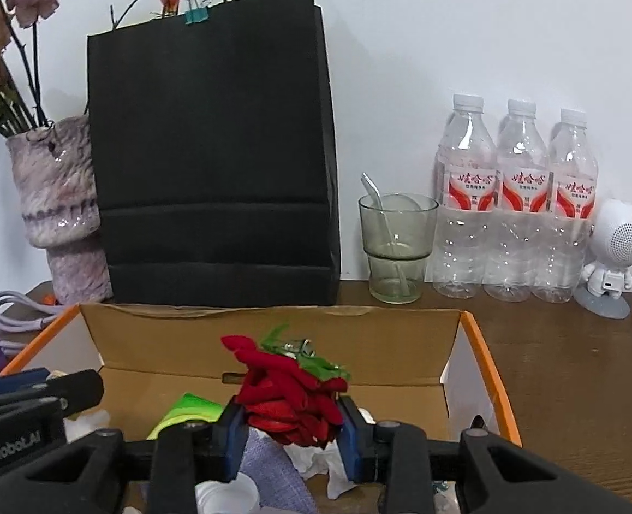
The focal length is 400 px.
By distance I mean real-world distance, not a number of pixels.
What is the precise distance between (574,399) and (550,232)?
7.76 inches

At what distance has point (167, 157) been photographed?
0.381 meters

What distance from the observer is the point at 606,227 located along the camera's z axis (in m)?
0.386

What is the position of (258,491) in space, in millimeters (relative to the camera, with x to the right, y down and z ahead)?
(-33, 139, 212)

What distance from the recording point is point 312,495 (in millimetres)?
222

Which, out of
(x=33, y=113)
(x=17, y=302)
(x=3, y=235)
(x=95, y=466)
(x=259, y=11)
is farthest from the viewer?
(x=3, y=235)

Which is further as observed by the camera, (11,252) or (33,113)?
(11,252)

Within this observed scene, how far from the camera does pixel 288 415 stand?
0.119 meters

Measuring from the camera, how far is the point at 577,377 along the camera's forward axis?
310mm

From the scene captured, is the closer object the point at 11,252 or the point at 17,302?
the point at 17,302

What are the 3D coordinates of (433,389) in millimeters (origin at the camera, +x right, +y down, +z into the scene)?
(96, 104, 306)

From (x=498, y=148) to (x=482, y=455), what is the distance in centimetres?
40.4

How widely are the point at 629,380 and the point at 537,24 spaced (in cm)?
39.4

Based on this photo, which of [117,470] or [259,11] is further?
[259,11]

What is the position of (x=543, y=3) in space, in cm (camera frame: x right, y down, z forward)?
(26.8, -30.7, 35.4)

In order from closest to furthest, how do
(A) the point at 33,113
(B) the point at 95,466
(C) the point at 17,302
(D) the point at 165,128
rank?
1. (B) the point at 95,466
2. (D) the point at 165,128
3. (A) the point at 33,113
4. (C) the point at 17,302

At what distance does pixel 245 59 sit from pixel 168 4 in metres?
0.133

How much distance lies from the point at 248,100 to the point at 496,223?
284mm

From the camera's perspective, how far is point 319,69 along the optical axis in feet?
1.064

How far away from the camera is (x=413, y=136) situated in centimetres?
44.9

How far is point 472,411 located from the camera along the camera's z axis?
0.232 meters

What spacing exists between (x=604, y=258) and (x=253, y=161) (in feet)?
1.361

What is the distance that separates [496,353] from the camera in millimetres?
353
